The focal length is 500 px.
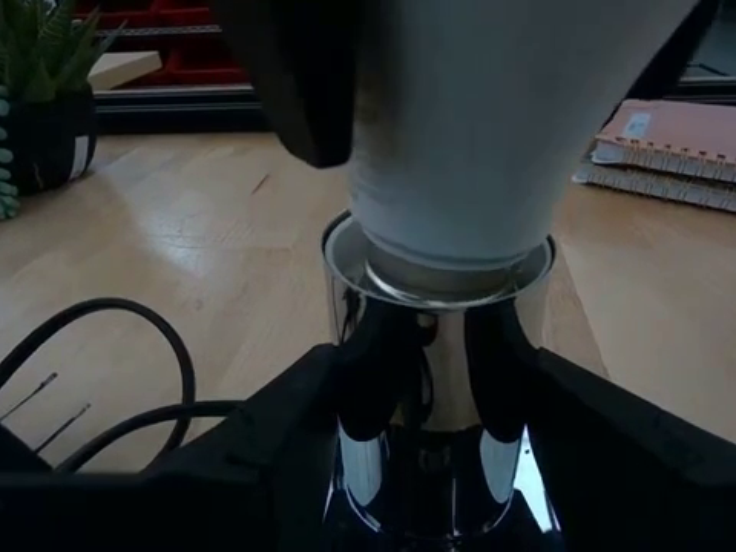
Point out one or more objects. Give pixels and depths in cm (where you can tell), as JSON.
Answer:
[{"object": "black cord", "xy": [183, 354]}, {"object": "chrome socket", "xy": [436, 402], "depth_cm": 8.8}]

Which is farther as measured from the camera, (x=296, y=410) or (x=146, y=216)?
(x=146, y=216)

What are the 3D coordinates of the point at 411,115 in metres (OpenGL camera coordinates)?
(0.006, 0.020, -0.063)

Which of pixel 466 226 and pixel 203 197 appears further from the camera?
pixel 203 197

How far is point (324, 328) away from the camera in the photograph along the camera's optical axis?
0.189 metres

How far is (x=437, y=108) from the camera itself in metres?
0.061

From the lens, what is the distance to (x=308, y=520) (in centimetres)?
7.8

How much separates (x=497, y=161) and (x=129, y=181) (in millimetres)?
323

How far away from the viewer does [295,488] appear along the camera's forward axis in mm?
70

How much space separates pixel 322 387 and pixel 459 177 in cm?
4.2

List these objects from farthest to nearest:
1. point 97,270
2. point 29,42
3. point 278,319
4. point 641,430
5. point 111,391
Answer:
point 29,42 > point 97,270 > point 278,319 > point 111,391 > point 641,430

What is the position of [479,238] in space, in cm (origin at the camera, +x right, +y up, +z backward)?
(1.7, 0.6, -7.5)

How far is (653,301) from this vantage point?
192mm

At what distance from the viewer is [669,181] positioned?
0.864 ft

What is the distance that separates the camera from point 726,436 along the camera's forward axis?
137mm

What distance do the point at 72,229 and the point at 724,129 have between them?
377mm

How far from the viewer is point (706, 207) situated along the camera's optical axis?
0.842 feet

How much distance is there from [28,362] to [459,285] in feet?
0.577
